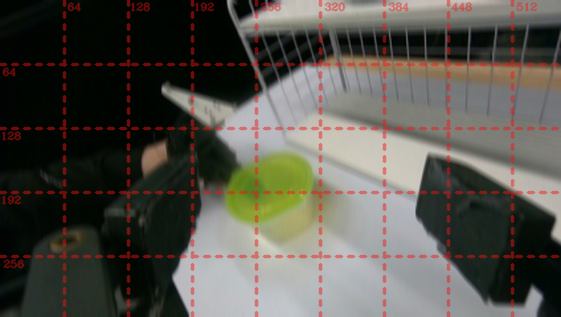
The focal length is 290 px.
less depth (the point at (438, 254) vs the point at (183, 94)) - The point at (438, 254)
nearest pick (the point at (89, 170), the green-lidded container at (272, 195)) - The green-lidded container at (272, 195)
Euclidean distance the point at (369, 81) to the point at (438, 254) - 37 centimeters
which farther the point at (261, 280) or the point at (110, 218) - The point at (261, 280)
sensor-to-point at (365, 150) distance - 38 centimeters
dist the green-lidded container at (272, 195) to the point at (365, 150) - 15 centimeters
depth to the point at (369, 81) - 55 centimeters
